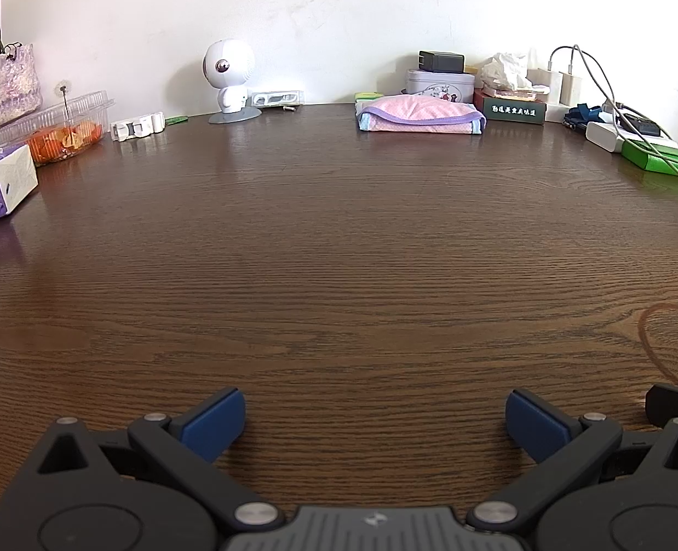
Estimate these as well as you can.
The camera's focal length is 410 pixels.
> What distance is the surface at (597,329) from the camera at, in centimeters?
18.0 centimeters
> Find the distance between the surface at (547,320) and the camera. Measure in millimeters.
188 millimeters
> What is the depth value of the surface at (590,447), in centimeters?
7.0 centimeters
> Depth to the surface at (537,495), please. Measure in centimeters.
5.8 centimeters
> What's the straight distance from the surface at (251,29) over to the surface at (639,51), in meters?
0.692 meters
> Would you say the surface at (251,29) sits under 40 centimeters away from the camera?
no
